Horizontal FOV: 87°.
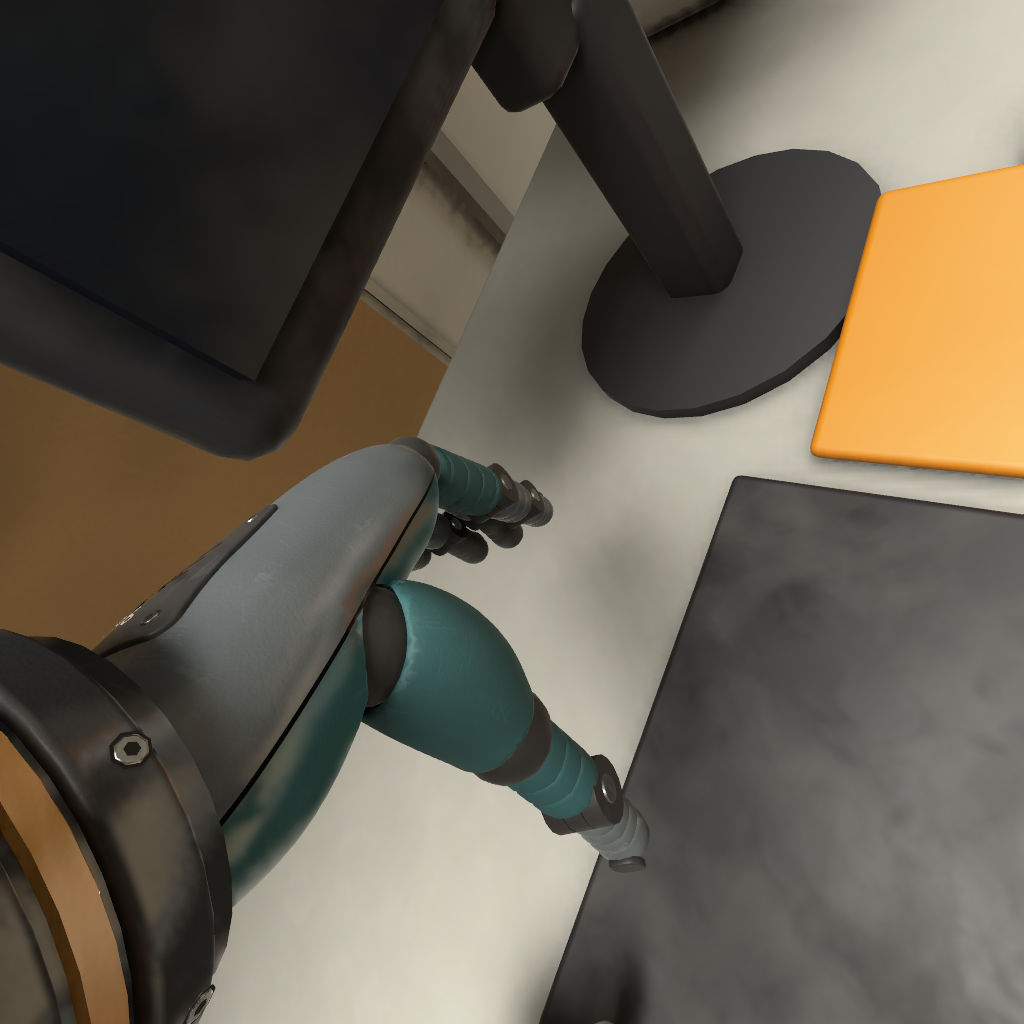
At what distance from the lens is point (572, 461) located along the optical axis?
0.438 m

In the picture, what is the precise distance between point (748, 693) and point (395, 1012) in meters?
0.323

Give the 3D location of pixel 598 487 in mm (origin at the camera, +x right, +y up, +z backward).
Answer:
(66, 19, -411)

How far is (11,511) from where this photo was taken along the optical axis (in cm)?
72.6

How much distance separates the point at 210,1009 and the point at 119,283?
0.622m

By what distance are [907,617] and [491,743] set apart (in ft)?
0.772

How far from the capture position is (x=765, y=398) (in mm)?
351

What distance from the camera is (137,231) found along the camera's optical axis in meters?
0.139

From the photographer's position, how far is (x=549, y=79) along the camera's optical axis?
24.5 centimetres

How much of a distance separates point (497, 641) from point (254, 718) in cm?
5.0

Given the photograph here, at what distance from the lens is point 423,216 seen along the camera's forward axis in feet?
3.913

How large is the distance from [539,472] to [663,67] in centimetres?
45.4

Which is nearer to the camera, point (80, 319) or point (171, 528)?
point (80, 319)

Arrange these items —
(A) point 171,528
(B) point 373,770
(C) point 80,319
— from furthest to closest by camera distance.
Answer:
(A) point 171,528, (B) point 373,770, (C) point 80,319

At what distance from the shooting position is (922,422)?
27.5cm

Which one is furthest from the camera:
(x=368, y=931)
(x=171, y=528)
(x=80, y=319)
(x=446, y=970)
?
(x=171, y=528)

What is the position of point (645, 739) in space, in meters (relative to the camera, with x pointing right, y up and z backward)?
(0.076, -0.129, -0.306)

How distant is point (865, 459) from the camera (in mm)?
292

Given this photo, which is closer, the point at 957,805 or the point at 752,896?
the point at 957,805

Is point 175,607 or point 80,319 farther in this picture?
point 80,319

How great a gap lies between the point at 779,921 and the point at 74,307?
1.145 ft

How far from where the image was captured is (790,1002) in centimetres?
22.9

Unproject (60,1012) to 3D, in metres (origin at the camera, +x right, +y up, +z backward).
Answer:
(-0.040, -0.044, -0.047)
